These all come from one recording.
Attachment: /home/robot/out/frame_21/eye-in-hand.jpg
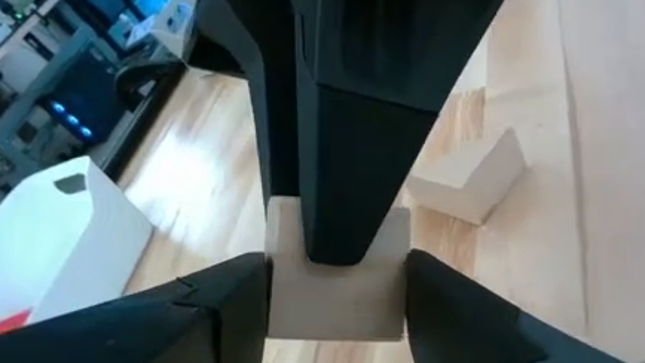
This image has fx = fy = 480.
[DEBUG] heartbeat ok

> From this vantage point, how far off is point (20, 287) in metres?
Looks like 0.421 m.
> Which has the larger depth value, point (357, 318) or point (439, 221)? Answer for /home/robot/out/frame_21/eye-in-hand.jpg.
Point (439, 221) is the farther one.
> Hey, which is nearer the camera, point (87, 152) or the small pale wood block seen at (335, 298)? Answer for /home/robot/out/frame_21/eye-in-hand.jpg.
The small pale wood block seen at (335, 298).
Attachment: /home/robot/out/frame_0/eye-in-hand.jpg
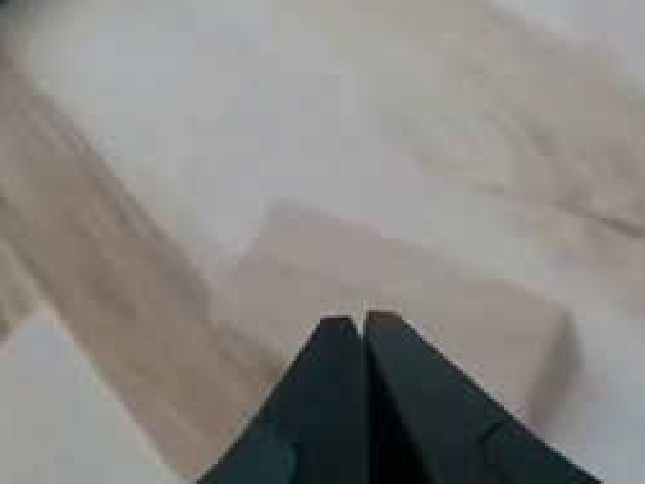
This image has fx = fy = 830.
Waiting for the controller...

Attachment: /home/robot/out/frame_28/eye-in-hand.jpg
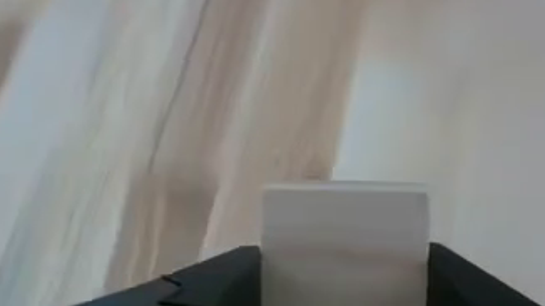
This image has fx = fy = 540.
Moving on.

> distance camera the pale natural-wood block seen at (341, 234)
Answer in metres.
Its depth is about 0.098 m.
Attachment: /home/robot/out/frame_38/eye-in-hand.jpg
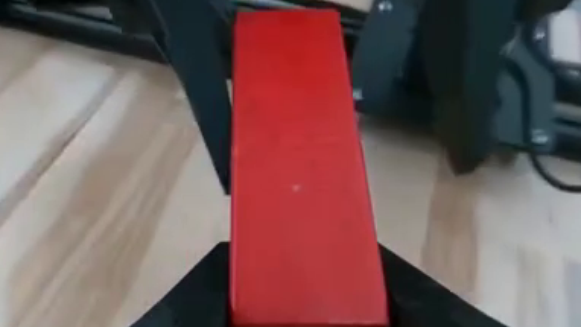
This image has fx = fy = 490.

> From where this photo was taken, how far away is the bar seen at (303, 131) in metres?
Depth: 0.096 m.
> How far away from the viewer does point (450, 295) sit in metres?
It's 0.080 m away.
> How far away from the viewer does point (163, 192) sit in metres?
I'd say 0.288 m.
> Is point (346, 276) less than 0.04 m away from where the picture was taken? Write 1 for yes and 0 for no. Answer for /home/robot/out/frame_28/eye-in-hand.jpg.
0
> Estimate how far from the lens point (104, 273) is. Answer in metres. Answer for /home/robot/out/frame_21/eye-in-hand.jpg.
I'd estimate 0.361 m.
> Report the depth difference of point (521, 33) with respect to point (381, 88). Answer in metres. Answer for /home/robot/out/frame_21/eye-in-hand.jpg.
It's 0.234 m deeper.
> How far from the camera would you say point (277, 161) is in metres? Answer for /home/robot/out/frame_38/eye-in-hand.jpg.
That's 0.092 m.
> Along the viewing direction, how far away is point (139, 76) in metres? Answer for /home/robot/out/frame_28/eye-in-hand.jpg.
Maybe 0.244 m.
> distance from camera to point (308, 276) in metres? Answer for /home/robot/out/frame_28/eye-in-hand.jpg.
0.099 m, roughly.
